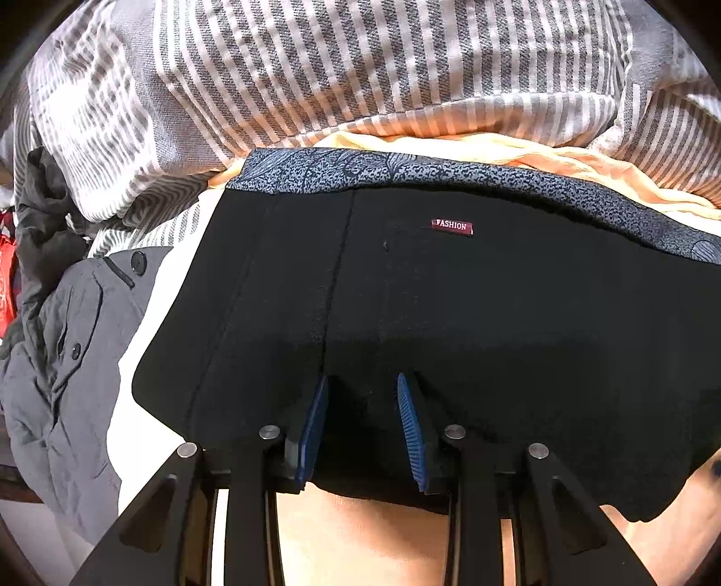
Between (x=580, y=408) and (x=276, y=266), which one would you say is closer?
(x=580, y=408)

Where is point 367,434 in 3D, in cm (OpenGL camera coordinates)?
(0.2, -5.6, -11.3)

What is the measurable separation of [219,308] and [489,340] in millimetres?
145

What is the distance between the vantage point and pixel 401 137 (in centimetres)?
17.2

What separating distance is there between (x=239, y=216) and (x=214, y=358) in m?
0.102

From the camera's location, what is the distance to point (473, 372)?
118 mm

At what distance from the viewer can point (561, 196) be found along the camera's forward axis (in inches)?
5.12

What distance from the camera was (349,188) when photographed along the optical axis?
0.549 feet

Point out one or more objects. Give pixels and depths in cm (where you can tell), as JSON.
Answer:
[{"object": "orange sheet", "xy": [518, 156], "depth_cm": 14.8}, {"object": "blue patterned waistband", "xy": [406, 169], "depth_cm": 15.4}, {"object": "black pants", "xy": [473, 316], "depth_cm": 12.7}, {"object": "grey-and-white striped duvet", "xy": [338, 68], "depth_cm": 11.5}, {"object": "grey buttoned garment", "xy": [68, 361]}]

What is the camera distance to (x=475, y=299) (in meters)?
0.129

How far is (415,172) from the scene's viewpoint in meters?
0.153

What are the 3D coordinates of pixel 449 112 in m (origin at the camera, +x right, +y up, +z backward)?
(0.057, 0.128, -0.144)

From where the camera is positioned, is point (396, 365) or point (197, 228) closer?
point (396, 365)

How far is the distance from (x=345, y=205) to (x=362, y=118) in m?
0.067

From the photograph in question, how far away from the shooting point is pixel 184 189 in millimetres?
210

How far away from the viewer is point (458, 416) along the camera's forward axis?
111 mm

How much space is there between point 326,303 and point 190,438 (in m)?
0.104

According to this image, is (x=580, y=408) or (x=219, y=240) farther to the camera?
(x=219, y=240)
